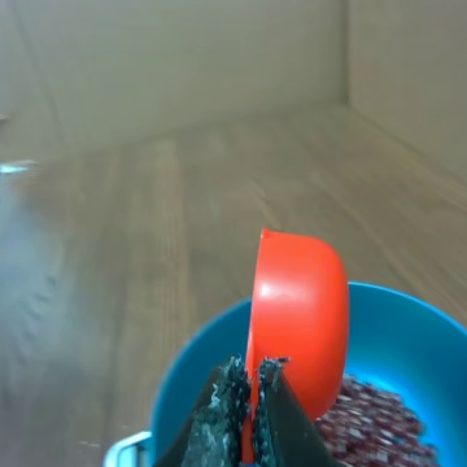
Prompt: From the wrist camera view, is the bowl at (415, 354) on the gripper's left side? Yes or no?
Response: No

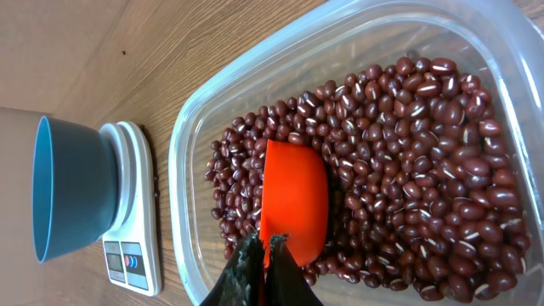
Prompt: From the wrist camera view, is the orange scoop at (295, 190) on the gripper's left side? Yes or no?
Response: No

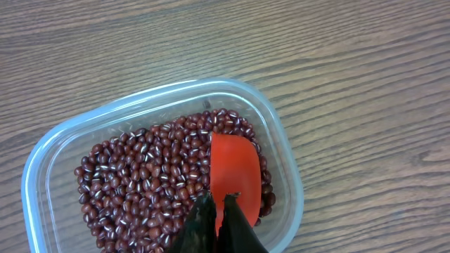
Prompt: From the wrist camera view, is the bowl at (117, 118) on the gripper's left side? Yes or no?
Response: Yes

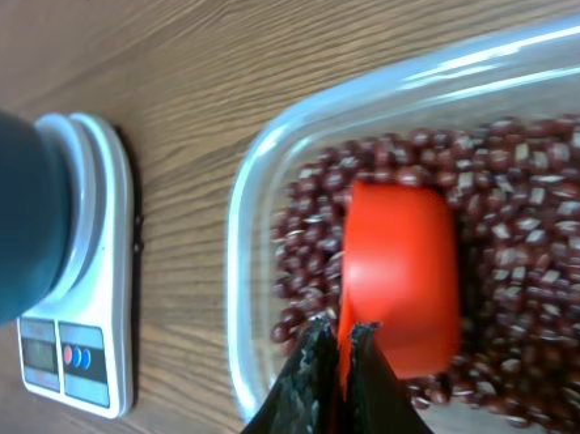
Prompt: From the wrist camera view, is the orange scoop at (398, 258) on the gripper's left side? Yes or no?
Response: No

